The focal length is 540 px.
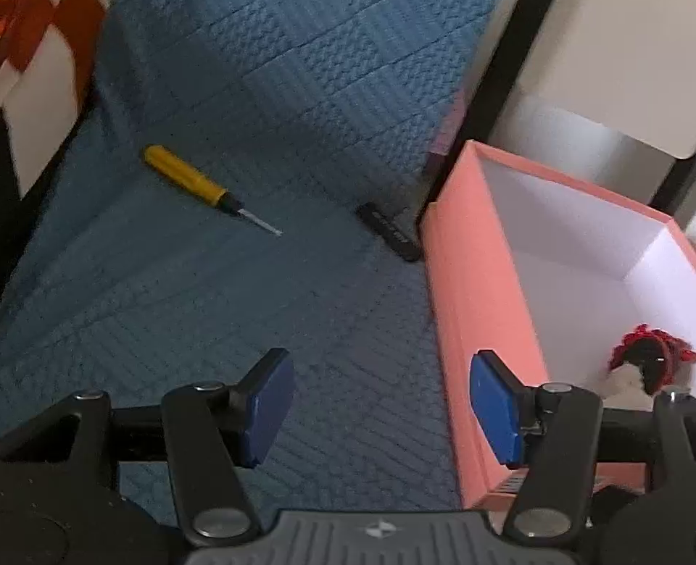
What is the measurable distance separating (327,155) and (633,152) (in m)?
0.542

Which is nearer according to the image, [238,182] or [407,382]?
[407,382]

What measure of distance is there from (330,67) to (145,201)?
0.224 meters

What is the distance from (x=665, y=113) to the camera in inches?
21.68

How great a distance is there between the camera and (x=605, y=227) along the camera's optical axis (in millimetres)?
616

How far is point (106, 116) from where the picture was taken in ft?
1.605

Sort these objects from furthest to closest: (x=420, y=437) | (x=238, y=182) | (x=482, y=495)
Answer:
(x=238, y=182), (x=420, y=437), (x=482, y=495)

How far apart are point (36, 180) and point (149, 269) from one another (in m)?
0.132

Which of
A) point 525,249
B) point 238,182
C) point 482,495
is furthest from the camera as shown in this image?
point 525,249

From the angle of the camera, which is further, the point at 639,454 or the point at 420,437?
the point at 420,437

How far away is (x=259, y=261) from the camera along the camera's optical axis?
507 millimetres

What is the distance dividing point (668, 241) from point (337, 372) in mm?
450

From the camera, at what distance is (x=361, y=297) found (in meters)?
0.518

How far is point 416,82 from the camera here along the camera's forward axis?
0.516 meters

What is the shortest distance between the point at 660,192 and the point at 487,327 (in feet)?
1.346

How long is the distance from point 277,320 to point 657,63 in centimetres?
49.6

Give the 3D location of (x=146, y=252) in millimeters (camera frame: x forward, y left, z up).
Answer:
(463, 180, 25)

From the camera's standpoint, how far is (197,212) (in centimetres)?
52.4

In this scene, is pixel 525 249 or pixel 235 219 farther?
pixel 525 249

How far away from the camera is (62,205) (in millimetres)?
450

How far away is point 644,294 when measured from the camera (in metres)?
0.626

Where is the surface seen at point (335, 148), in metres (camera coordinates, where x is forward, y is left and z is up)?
(0.562, 0.014, 0.141)

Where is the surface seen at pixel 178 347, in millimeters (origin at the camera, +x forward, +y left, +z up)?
(410, 132, -52)
